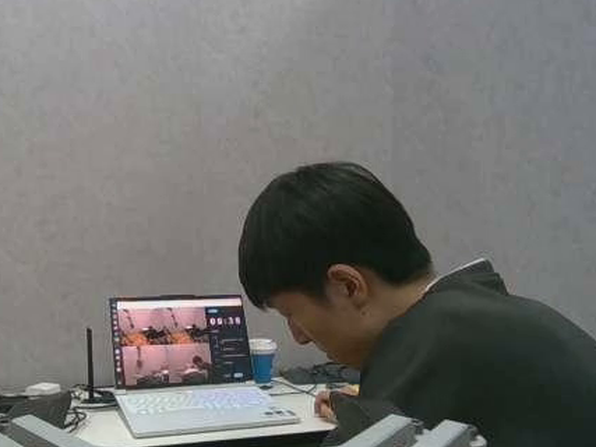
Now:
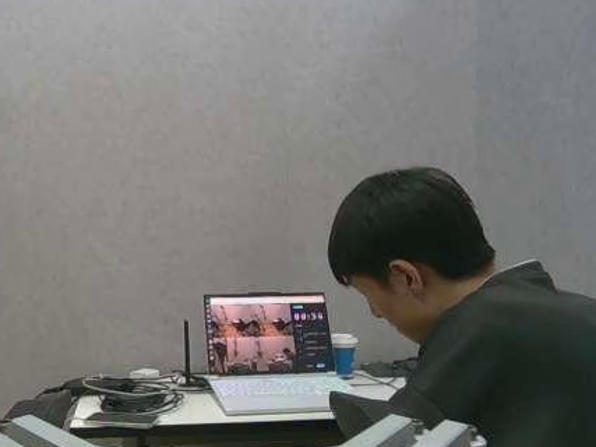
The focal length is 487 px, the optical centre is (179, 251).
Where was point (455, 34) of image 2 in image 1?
[373, 26]
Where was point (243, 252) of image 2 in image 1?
[154, 249]
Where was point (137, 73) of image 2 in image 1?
[34, 46]
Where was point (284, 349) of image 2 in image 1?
[194, 359]
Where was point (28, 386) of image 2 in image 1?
out of view
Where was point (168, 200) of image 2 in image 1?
[70, 191]
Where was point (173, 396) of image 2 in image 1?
[75, 415]
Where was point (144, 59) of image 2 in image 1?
[42, 31]
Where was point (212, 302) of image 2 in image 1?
[119, 306]
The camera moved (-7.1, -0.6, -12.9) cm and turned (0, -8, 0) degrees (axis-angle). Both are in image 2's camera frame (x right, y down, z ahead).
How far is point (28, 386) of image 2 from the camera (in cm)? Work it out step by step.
In image 1: out of view, so can't triangulate
Estimated depth ≈ 135.1 cm
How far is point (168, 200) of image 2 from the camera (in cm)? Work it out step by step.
In image 1: (70, 191)
Lens distortion: small
Without the rotation = (70, 191) rotated by (0, 8, 0) degrees = (140, 192)
Shift in x = 140 − 168 = -28 px
Pixels from centre = 140 − 179 = -39 px
Depth = (focal length × move right − pixels from centre × move ahead) ÷ shift = (487 × (-7.1) − (-39) × (-12.9)) ÷ (-28) = (-3457.7 − 503.1) ÷ (-28) = -3960.8 ÷ (-28) = 141.5 cm
